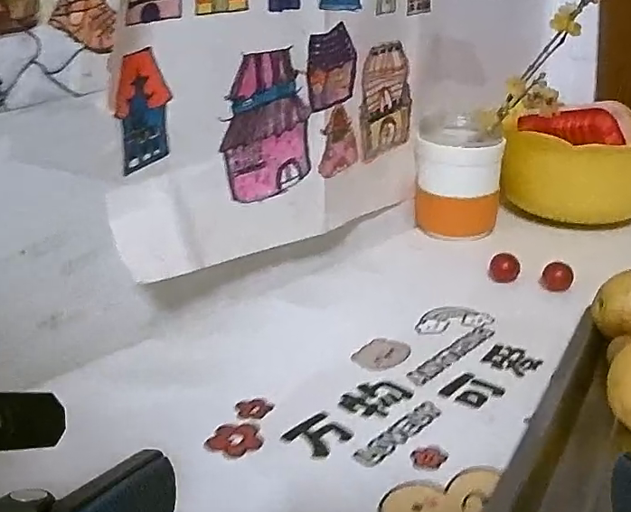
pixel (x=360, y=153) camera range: 57 cm.
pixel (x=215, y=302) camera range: 51 cm.
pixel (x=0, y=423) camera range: 18 cm.
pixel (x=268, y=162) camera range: 51 cm.
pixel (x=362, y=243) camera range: 61 cm.
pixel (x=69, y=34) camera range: 38 cm.
